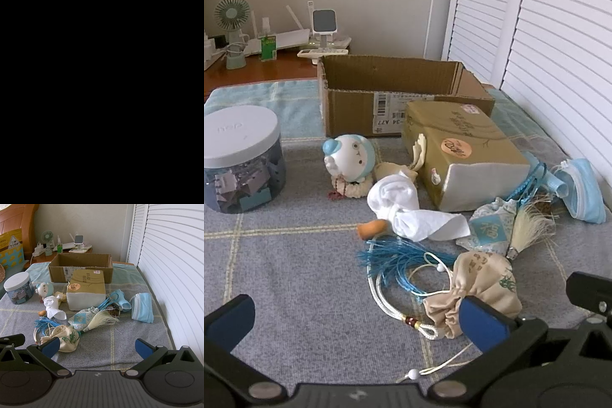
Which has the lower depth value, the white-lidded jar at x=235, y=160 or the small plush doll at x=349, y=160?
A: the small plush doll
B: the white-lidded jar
B
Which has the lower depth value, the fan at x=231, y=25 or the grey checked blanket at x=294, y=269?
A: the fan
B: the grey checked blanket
B
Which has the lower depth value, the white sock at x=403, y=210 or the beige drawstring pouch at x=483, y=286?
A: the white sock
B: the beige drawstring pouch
B
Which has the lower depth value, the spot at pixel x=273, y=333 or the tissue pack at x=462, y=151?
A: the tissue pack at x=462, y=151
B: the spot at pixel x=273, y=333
B
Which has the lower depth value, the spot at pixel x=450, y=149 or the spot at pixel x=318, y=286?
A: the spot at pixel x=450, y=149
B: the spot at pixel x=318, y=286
B
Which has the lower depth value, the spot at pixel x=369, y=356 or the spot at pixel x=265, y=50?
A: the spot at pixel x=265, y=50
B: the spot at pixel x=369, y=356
B
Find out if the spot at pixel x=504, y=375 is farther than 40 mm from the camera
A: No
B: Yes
B
